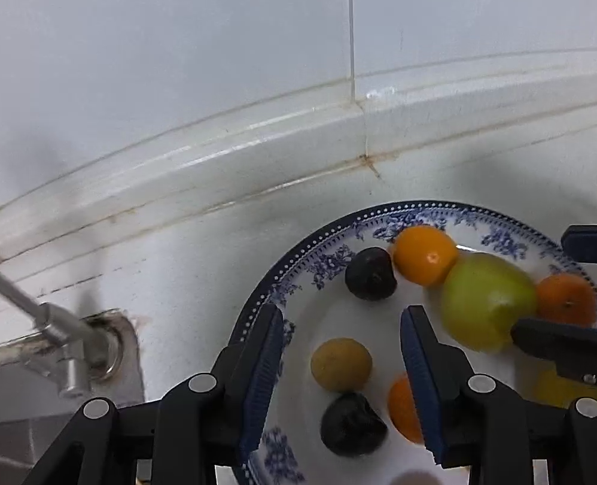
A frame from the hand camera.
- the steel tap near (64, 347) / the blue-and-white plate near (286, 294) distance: 5.4 in
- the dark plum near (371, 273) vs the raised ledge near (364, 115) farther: The raised ledge
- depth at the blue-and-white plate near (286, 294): 7.8 in
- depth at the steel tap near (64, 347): 7.1 in
